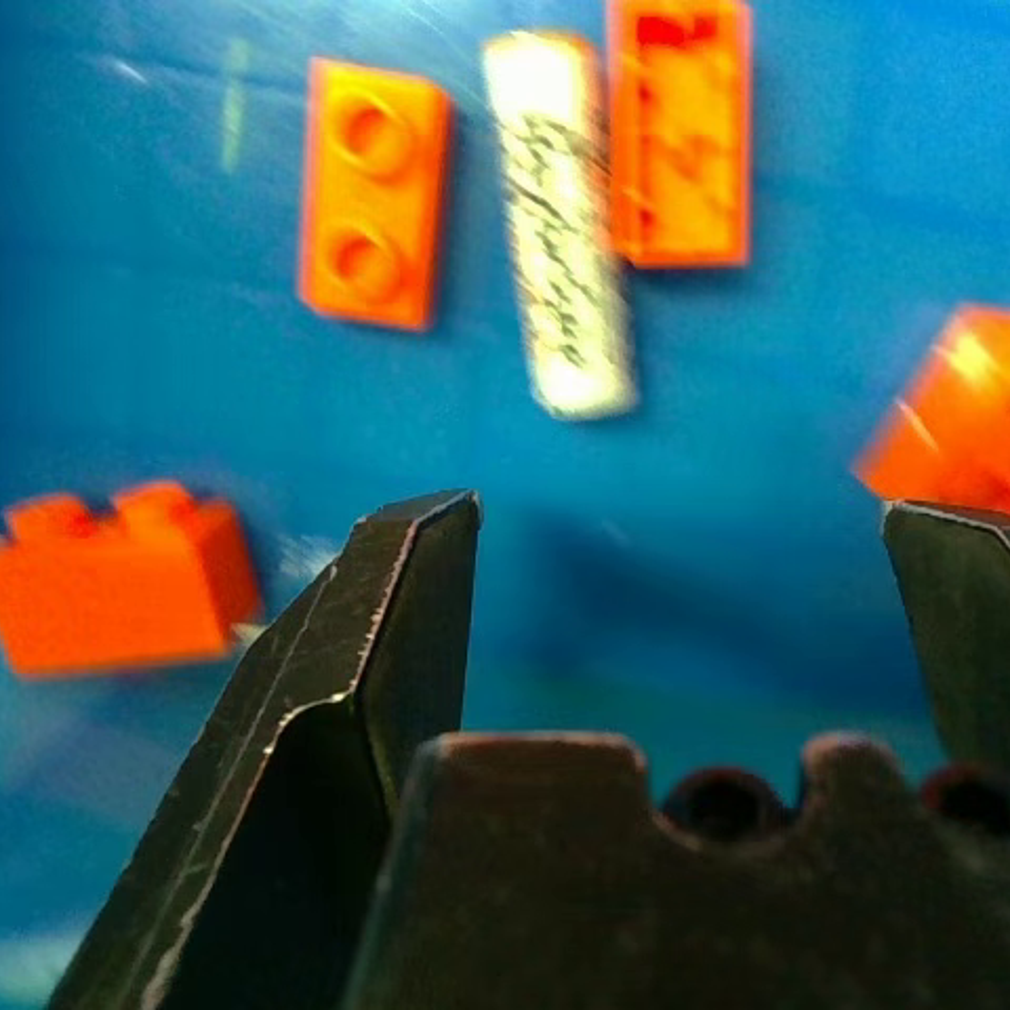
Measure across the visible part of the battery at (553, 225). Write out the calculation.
Actual size ≈ 1.3 cm
Opposite edges: (508, 231), (606, 219)
Size in pixels = √((606 - 508)² + (231 - 219)²) = 99 px
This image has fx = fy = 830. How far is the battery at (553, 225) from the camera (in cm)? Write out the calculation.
Depth = focal length × actual size / size in pixels = 830 × 1.3 / 99 = 10.9 cm
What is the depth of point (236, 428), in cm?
12.5
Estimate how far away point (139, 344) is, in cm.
12.1
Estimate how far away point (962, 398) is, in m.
0.117
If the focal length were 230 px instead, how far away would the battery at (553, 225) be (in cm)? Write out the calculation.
Depth = focal length × actual size / size in pixels = 230 × 1.3 / 99 = 3.0 cm
